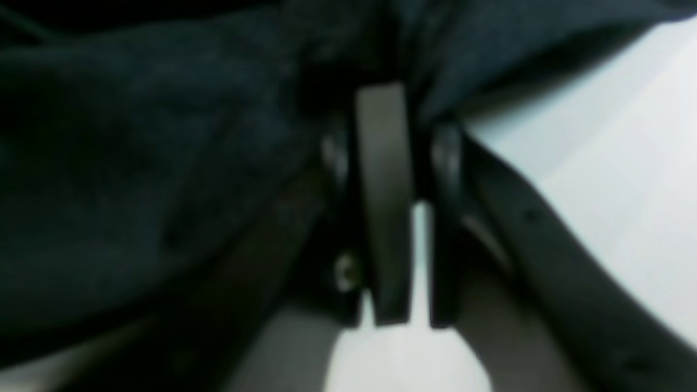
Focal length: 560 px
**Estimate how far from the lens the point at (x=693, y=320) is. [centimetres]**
13.0 cm

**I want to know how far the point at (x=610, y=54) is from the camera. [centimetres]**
13.7 cm

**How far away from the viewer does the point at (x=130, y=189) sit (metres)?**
0.148 m

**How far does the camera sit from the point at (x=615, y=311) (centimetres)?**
6.1 cm

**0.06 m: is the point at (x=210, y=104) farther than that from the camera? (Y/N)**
Y

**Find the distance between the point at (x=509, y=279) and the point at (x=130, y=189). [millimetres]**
108 mm

